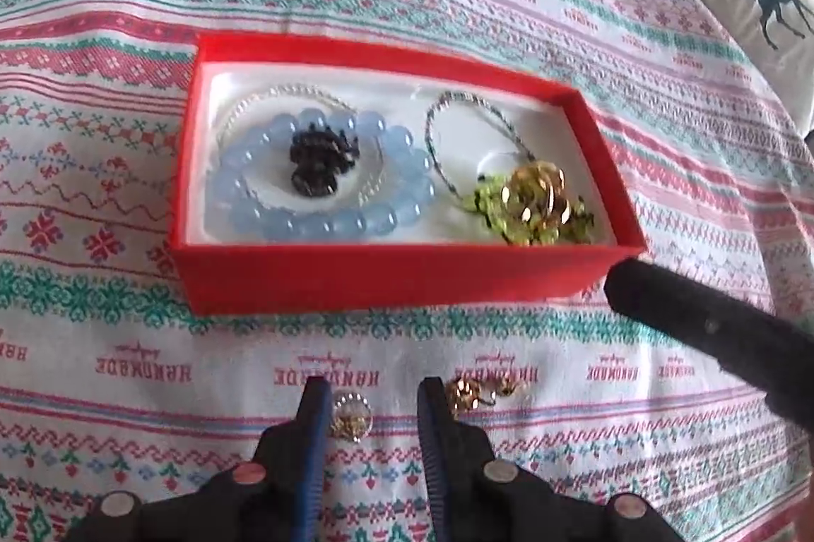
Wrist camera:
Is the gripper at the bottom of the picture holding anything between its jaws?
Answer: No, its jaws are open and it doesn't appear to be holding anything.
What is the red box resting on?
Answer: A patterned cloth
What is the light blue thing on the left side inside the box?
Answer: A beaded bracelet
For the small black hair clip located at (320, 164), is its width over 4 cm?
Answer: No.
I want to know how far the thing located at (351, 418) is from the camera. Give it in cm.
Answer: 15.4 cm.
